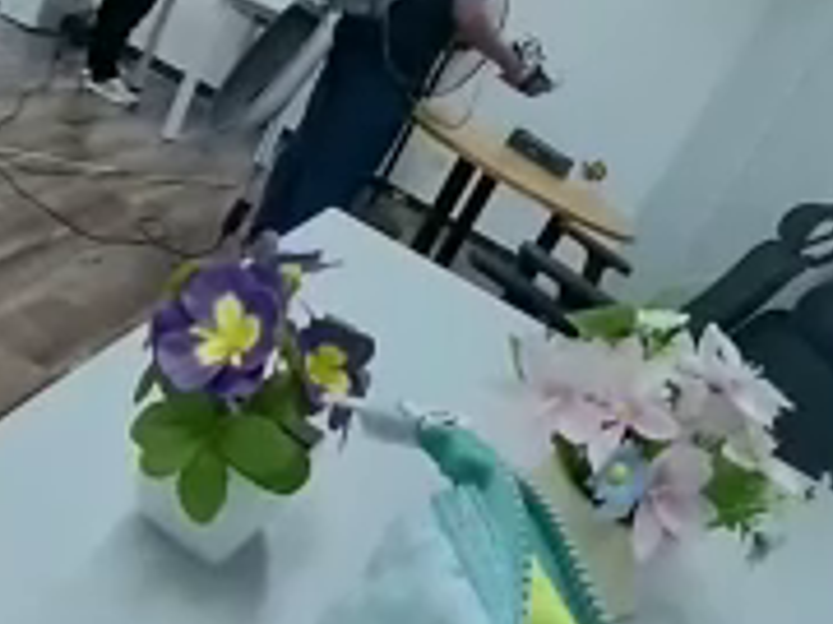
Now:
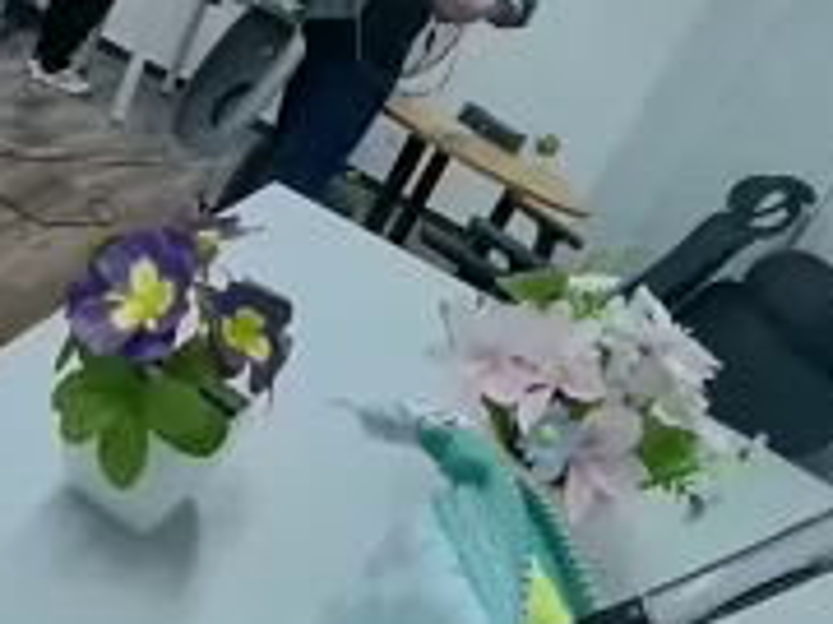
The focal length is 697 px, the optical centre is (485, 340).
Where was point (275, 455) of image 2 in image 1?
[340, 485]
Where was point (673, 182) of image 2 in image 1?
[722, 208]
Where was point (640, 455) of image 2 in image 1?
[710, 495]
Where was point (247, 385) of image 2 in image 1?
[326, 422]
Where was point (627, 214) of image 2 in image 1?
[675, 240]
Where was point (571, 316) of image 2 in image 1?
[642, 353]
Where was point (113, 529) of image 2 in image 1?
[185, 559]
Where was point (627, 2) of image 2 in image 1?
[674, 26]
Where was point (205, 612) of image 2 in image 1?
out of view
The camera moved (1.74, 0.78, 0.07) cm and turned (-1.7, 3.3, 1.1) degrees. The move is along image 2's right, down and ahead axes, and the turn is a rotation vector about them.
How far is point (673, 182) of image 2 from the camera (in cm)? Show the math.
Match in image 1: (722, 208)
Lens distortion: small
Without the rotation = (722, 208) rotated by (1.7, -3.3, -1.1) degrees = (677, 185)
Shift in x = 677 − 673 = 4 px, too small to triangulate
Depth ≈ 256.3 cm
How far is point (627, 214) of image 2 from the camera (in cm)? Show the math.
Match in image 1: (675, 240)
Lens distortion: small
Without the rotation = (675, 240) rotated by (1.7, -3.3, -1.1) degrees = (631, 217)
Shift in x = 631 − 627 = 4 px, too small to triangulate
Depth ≈ 286.5 cm
